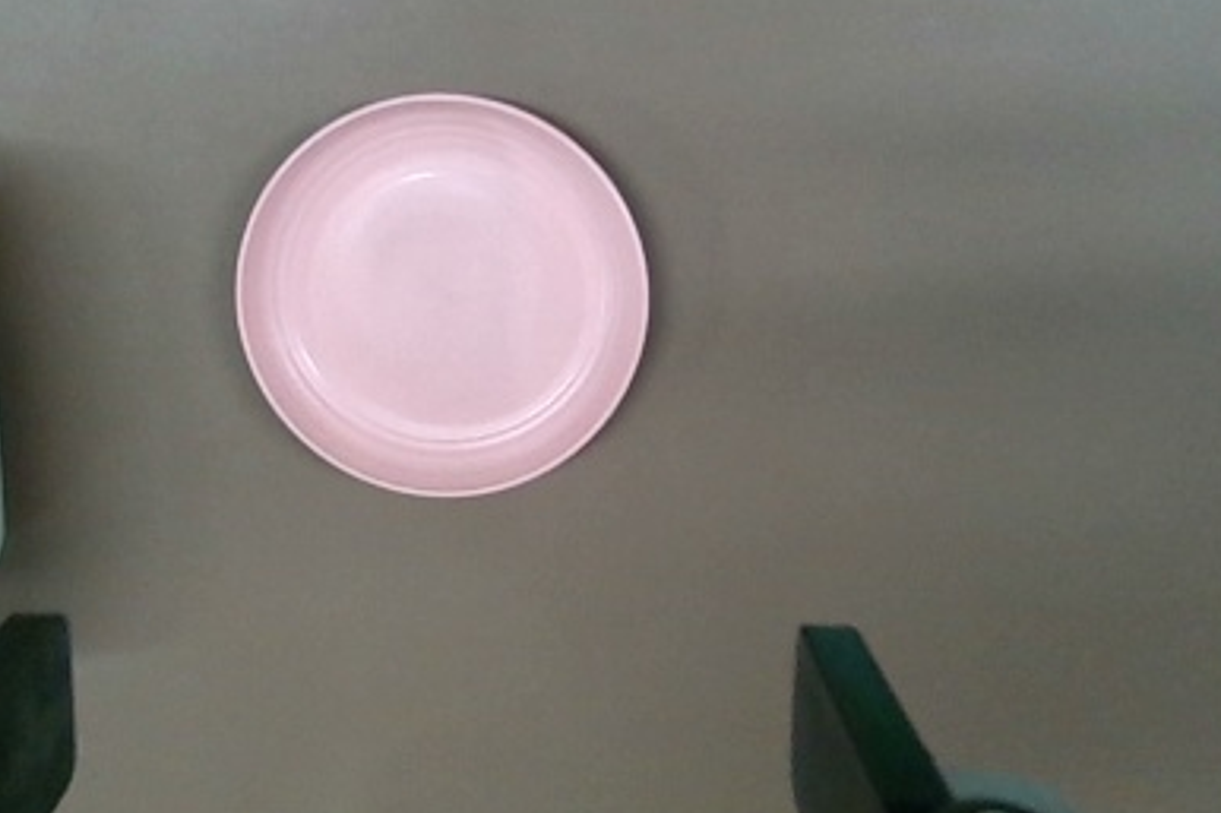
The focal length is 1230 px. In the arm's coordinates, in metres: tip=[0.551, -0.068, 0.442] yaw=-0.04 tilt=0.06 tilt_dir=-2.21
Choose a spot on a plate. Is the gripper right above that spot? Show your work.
Plate: pixel (444, 286)
Going straight down, the gripper lands at: (522, 233)
Error right in the image ≈ -0.039 m
Error up in the image ≈ -0.026 m
Image right, in the arm's axes = (cos(yaw), sin(yaw)) = (cos(-0.04), sin(-0.04)) = (0.999, -0.040)
Image up, in the arm's axes = (-sin(yaw), cos(yaw)) = (0.040, 0.999)
Move = error right × image right + error up × image up = -0.039 × (0.999, -0.040) + (-0.026) × (0.040, 0.999) = (-0.040, -0.024) m
New position = tip + move = (0.551, -0.068) + (-0.040, -0.024) = (0.511, -0.092) m
Distance to move = √((-0.040)² + (-0.024)²) = 0.047 m
Lined up (within 0.02 m)? 0.047 ≥ 0.02, so no
